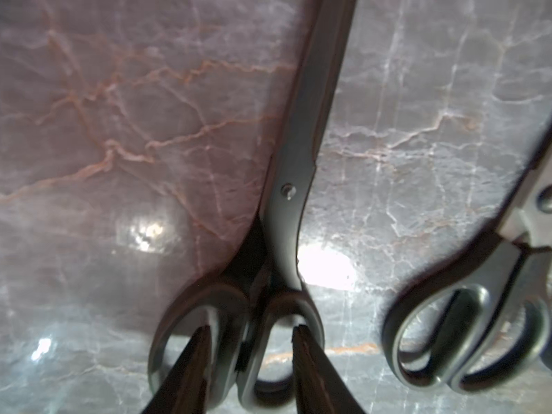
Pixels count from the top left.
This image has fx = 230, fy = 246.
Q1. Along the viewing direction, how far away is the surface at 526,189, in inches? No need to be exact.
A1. 4

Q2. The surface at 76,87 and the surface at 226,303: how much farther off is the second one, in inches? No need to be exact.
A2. 1

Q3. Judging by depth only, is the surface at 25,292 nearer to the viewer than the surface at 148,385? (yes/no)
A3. yes

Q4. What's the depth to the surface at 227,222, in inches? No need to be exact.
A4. 3

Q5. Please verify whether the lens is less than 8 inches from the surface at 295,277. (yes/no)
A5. yes

